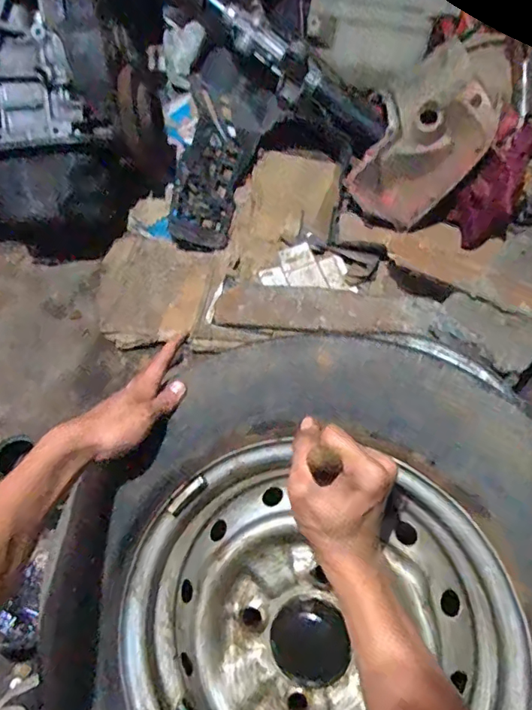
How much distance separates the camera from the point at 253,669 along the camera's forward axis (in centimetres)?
46.4

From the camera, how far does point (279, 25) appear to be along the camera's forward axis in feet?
3.56

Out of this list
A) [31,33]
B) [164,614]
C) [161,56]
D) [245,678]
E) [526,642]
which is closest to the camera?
[526,642]

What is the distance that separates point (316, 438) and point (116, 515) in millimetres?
244

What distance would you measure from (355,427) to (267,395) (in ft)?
0.29

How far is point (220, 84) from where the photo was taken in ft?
3.57

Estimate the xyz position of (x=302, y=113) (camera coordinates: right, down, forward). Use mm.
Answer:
(73, -482, 998)

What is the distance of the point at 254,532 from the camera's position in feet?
1.56

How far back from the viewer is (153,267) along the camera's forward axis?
3.245ft

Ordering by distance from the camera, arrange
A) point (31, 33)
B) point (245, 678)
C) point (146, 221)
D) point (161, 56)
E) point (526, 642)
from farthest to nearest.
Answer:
1. point (161, 56)
2. point (146, 221)
3. point (31, 33)
4. point (245, 678)
5. point (526, 642)

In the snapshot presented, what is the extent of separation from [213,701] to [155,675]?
6.7cm

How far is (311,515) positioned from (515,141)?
88.5 centimetres

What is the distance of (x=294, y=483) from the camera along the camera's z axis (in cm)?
35.6

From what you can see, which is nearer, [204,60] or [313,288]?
[313,288]

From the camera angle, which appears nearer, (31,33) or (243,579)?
(243,579)

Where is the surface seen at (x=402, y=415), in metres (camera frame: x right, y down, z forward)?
(0.123, 0.054, 0.450)

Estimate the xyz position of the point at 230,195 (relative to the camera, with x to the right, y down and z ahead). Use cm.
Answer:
(-7.4, -32.9, 103.0)

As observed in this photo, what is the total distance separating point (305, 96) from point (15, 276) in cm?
67.9

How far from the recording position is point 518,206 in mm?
986

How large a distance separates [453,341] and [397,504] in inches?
16.24

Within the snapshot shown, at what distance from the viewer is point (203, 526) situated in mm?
521

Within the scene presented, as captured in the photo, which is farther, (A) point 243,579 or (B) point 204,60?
(B) point 204,60

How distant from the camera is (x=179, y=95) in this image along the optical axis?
114.0 cm
